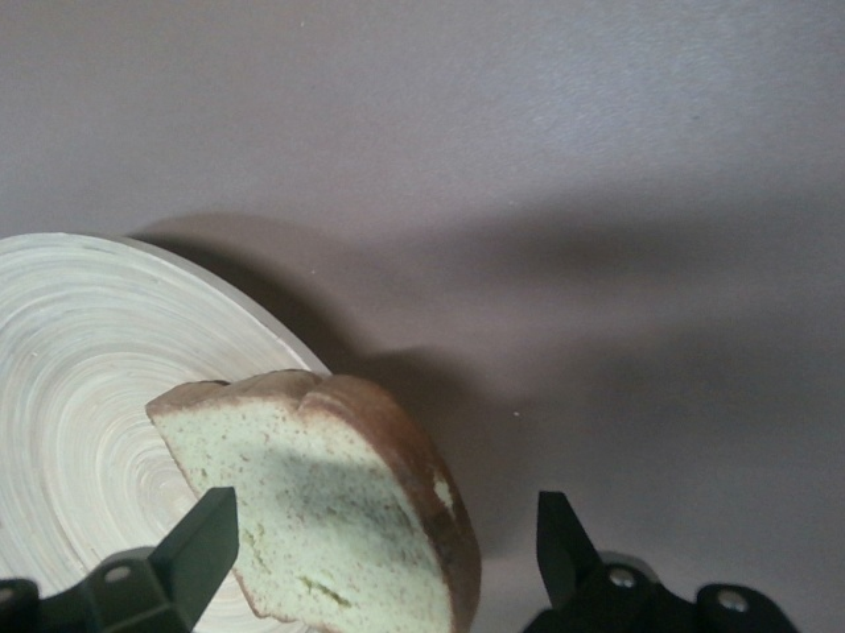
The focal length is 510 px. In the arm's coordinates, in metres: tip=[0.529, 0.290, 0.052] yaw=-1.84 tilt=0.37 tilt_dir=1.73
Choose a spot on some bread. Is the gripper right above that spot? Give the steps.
Bread: at (359, 543)
Where the gripper would land: (392, 504)
Offset right in the image ≈ -0.010 m
Offset up in the image ≈ -0.015 m
Image right, in the arm's axes = (cos(yaw), sin(yaw)) = (cos(-1.84), sin(-1.84)) = (-0.266, -0.964)
Image up, in the arm's axes = (-sin(yaw), cos(yaw)) = (0.964, -0.266)
Move = offset right × image right + offset up × image up = -0.010 × (-0.266, -0.964) + (-0.015) × (0.964, -0.266) = (-0.012, 0.014) m
New position = tip + move = (0.529, 0.290) + (-0.012, 0.014) = (0.517, 0.304) m
Distance to move = √((-0.012)² + 0.014²) = 0.018 m
Lined up (within 0.02 m)? 0.018 < 0.02, so yes
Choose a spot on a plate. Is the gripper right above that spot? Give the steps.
Plate: at (110, 322)
Where the gripper would land: (392, 504)
Offset right in the image ≈ -0.152 m
Offset up in the image ≈ 0.039 m
Image right, in the arm's axes = (cos(yaw), sin(yaw)) = (cos(-1.84), sin(-1.84)) = (-0.266, -0.964)
Image up, in the arm's axes = (-sin(yaw), cos(yaw)) = (0.964, -0.266)
Move = offset right × image right + offset up × image up = -0.152 × (-0.266, -0.964) + 0.039 × (0.964, -0.266) = (0.078, 0.136) m
New position = tip + move = (0.529, 0.290) + (0.078, 0.136) = (0.607, 0.426) m
Distance to move = √(0.078² + 0.136²) = 0.157 m
Lined up (within 0.02 m)? 0.157 ≥ 0.02, so no
